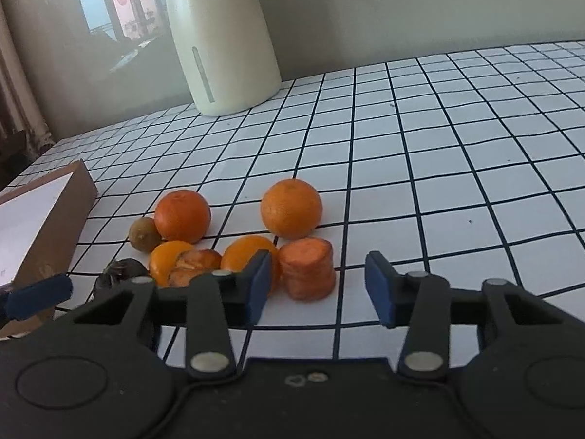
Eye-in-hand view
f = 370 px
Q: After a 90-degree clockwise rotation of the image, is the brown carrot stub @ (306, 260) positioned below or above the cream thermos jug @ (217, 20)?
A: below
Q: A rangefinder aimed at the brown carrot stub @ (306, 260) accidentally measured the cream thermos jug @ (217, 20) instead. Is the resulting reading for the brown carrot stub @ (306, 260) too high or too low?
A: too high
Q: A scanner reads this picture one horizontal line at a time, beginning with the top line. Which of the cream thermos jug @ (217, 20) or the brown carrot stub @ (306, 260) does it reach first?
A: the cream thermos jug
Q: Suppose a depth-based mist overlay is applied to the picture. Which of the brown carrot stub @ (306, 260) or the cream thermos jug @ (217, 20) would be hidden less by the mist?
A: the brown carrot stub
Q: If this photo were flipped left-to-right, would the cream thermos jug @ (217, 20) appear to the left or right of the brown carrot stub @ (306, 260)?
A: right
